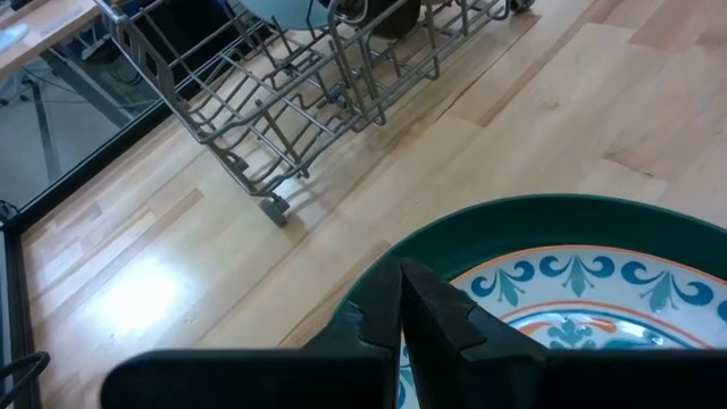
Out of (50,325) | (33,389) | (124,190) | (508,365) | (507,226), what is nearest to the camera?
(508,365)

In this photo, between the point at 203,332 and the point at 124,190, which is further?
the point at 124,190

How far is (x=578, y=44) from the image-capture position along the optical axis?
12.78 inches

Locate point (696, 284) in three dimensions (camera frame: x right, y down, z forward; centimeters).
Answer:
(16.0, 3.7, 17.7)

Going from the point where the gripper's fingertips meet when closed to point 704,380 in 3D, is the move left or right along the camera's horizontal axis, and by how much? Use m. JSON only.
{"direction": "right", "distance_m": 0.023}

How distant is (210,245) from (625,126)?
35.1 cm

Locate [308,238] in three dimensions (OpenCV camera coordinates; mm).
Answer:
(-48, 24, 302)

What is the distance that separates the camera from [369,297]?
77mm

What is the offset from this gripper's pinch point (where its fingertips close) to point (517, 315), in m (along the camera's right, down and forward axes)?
(0.075, 0.041, 0.096)

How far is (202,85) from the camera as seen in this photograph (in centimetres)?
46.6

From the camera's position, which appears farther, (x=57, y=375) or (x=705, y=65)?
(x=57, y=375)

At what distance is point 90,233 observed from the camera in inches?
16.36

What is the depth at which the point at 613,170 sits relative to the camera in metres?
0.25

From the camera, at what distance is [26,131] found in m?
3.02

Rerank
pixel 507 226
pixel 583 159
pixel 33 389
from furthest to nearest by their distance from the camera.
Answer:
pixel 33 389 → pixel 583 159 → pixel 507 226

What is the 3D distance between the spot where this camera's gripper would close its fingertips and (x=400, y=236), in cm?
16.4

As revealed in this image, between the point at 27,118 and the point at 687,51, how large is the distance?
172.57 inches

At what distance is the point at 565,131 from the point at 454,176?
0.291 feet

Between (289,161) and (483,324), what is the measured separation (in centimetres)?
31.0

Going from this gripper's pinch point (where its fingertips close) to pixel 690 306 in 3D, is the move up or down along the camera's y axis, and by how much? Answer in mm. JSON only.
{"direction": "down", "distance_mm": 28}

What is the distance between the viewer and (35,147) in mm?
2791

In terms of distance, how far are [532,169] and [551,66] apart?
118 millimetres

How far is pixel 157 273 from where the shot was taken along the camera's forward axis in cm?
34.0

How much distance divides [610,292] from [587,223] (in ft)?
0.12

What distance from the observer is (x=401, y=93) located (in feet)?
1.20

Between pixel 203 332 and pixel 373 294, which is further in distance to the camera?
pixel 203 332

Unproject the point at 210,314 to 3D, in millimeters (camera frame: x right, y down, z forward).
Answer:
(-124, 84, 291)
